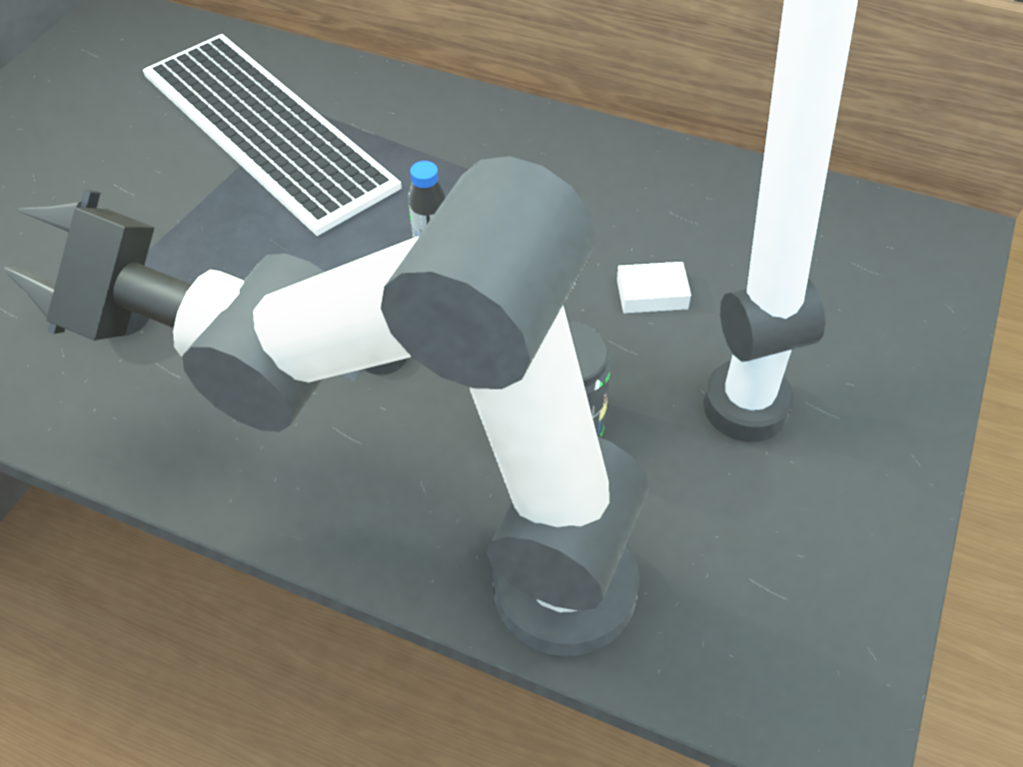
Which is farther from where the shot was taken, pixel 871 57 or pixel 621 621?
pixel 871 57

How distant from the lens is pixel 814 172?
83.3cm

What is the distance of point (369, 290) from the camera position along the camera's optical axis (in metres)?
0.691

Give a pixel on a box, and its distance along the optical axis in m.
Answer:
(653, 288), 1.164 m

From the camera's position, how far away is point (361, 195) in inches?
50.28

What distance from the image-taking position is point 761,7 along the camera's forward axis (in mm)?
1249

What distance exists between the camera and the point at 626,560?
94.2 cm

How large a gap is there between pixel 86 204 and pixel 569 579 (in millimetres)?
517

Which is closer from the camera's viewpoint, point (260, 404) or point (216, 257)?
point (260, 404)

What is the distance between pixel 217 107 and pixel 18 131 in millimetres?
273

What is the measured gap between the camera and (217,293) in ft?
2.746

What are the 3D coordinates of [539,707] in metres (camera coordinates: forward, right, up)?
(1.565, 0.044, -0.498)

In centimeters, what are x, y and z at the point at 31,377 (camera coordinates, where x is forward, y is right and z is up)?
(112.7, -53.1, 0.7)

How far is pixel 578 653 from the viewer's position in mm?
917

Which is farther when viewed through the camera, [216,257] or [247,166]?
[247,166]

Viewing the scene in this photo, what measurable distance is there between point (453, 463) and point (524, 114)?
1.889 feet

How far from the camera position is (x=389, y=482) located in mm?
1038

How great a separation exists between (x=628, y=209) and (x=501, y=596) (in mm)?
568
